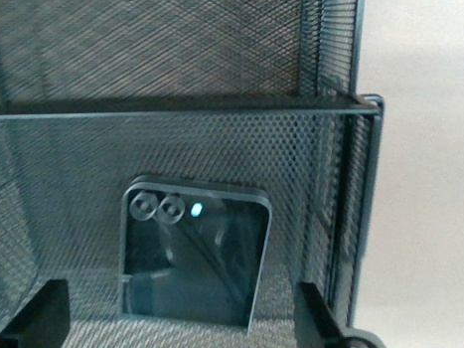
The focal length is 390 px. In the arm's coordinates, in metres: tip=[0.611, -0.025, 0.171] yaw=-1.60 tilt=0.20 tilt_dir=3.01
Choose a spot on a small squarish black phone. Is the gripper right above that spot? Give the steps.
Small squarish black phone: pixel (194, 255)
Where the gripper would land: (190, 252)
Offset right in the image ~ 0.002 m
Offset up in the image ~ -0.002 m
Image right, in the arm's axes = (cos(yaw), sin(yaw)) = (cos(-1.60), sin(-1.60)) = (-0.029, -1.000)
Image up, in the arm's axes = (-sin(yaw), cos(yaw)) = (1.000, -0.029)
Move = offset right * image right + offset up * image up = 0.002 * (-0.029, -1.000) + (-0.002) * (1.000, -0.029) = (-0.002, -0.002) m
New position = tip + move = (0.611, -0.025) + (-0.002, -0.002) = (0.609, -0.027) m
Distance to move = sqrt((-0.002)**2 + (-0.002)**2) = 0.003 m
Lined up (within 0.02 m)? 0.003 < 0.02, so yes
